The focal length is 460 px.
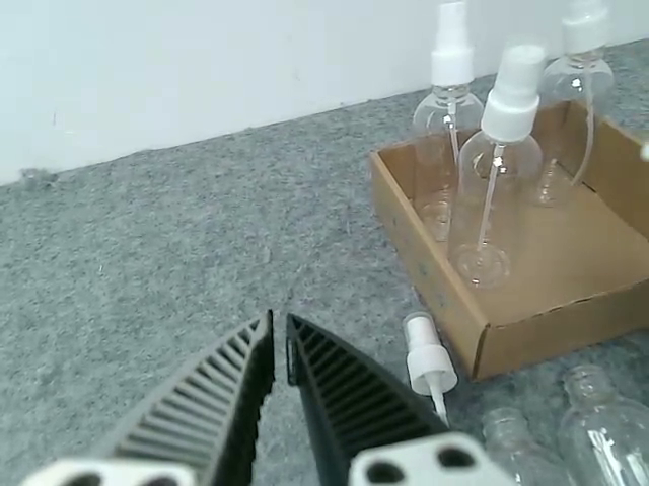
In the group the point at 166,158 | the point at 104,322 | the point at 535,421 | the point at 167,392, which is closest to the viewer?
the point at 167,392

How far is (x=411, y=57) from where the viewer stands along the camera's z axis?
43.8 centimetres

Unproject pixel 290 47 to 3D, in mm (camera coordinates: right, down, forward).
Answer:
(-30, -181, 416)

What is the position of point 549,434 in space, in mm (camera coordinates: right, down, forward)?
(104, 87, 211)

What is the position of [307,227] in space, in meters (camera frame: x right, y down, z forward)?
(-0.011, -0.013, 0.321)

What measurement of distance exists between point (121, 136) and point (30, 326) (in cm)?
21.6

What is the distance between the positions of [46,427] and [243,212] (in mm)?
180

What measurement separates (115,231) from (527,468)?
30.6 centimetres

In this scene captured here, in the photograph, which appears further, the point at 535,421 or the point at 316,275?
the point at 316,275

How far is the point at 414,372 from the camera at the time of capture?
221mm

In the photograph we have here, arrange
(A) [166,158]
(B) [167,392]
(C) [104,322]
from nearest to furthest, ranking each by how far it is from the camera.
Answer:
(B) [167,392], (C) [104,322], (A) [166,158]

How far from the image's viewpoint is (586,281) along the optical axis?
0.867 feet

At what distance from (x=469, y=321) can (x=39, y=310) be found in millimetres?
271

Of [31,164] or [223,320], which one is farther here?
[31,164]

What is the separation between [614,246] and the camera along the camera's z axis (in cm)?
27.5

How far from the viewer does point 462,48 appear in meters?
0.236

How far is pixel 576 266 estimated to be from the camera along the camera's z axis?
0.891 feet

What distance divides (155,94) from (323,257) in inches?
9.76

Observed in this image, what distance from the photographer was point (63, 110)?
424mm

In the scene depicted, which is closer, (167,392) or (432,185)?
(167,392)

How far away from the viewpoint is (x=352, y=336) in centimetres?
26.0

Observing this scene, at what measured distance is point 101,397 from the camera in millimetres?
254

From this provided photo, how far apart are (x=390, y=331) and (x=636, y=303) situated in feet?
0.389
